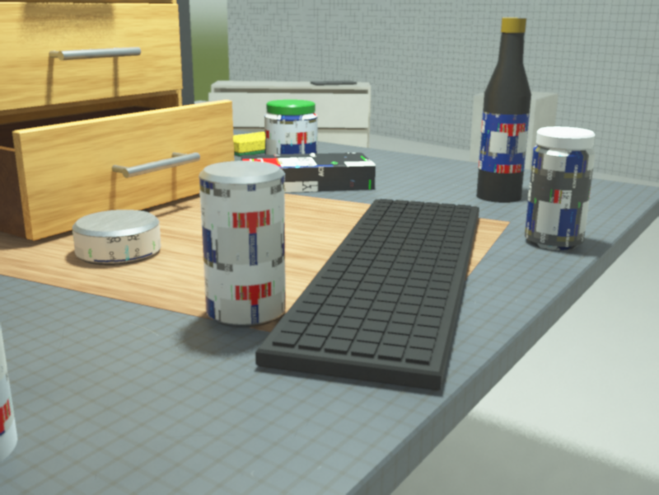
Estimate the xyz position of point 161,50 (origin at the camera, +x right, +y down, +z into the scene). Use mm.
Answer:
(-227, -265, 967)

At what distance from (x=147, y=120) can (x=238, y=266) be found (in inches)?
14.68

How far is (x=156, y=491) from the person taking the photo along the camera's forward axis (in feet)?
1.237

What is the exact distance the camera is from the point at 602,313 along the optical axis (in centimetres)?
218.6

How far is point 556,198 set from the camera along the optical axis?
738 mm

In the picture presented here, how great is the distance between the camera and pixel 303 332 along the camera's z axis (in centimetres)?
52.6

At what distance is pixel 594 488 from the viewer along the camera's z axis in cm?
138.5

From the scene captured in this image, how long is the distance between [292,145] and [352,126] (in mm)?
1345

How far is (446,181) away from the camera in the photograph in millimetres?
1053

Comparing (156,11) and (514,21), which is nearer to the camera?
(514,21)

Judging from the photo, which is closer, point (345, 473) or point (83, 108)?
point (345, 473)

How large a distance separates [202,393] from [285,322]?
9.7 centimetres

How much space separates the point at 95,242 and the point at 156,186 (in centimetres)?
20.4

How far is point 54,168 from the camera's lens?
2.476ft

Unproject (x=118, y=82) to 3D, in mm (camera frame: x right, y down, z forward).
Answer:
(-270, -211, 916)

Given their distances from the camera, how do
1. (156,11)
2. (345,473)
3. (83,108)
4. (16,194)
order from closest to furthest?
(345,473), (16,194), (156,11), (83,108)

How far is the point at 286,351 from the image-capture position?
500 millimetres

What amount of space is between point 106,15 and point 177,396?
59.1 cm

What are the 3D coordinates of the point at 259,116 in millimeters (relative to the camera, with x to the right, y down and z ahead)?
(-235, -435, 2385)

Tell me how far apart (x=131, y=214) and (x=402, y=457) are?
436mm

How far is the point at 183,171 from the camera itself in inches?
35.97

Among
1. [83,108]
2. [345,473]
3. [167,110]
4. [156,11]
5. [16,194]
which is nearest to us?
[345,473]
